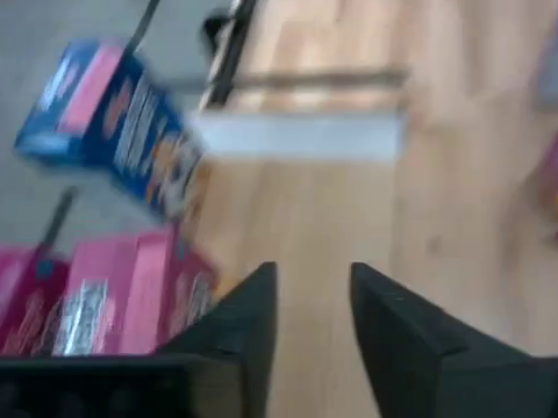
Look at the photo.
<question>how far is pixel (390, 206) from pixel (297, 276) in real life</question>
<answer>about 79 millimeters</answer>
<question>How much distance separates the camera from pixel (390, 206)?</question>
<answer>about 255 millimeters</answer>
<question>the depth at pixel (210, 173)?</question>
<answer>about 298 millimeters</answer>
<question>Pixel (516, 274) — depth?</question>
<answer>about 353 millimeters</answer>
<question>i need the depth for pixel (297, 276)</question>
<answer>about 248 millimeters</answer>
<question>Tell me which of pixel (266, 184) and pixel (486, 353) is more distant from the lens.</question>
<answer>pixel (266, 184)</answer>
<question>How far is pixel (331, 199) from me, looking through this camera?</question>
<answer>about 268 millimeters</answer>
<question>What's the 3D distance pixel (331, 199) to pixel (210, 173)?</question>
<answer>about 98 millimeters</answer>
